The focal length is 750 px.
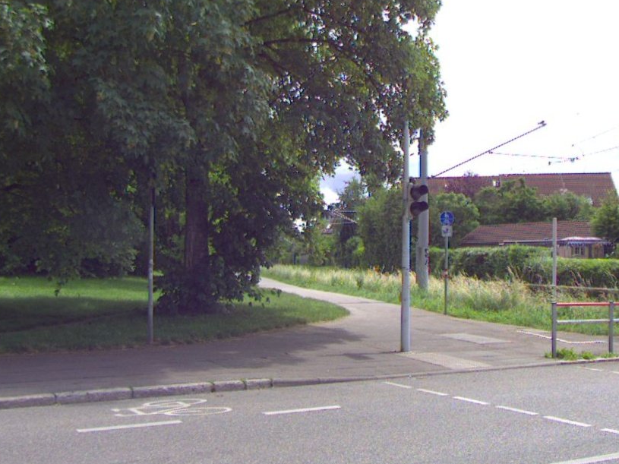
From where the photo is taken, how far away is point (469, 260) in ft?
165

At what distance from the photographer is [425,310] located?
21569mm

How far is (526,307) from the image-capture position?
65.5ft

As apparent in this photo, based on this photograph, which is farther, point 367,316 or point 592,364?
point 367,316

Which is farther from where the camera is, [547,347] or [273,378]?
[547,347]

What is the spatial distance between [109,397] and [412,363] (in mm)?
4963

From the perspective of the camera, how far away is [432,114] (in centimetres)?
1681

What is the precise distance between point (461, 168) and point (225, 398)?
70.3 meters

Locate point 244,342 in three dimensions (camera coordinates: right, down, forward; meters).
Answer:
(-1.12, 1.84, 12.76)

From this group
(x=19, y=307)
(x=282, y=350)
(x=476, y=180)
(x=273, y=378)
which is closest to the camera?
(x=273, y=378)

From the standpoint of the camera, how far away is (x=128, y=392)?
8.72m

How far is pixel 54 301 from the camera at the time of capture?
17.6 metres

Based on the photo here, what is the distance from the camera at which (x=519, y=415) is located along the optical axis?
7.95 metres

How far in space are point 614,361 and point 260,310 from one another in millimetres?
7578

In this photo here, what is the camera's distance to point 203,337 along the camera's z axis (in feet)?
43.6

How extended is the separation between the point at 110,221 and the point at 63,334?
200cm

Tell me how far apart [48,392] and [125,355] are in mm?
2813

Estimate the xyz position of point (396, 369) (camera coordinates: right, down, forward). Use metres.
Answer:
(1.27, 1.94, 11.02)

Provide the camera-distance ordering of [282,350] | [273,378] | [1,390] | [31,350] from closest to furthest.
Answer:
1. [1,390]
2. [273,378]
3. [31,350]
4. [282,350]

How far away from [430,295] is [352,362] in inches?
564

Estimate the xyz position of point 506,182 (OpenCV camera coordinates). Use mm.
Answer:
(19674, -4684, 76878)

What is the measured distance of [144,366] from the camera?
1015cm

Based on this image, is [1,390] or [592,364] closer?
[1,390]
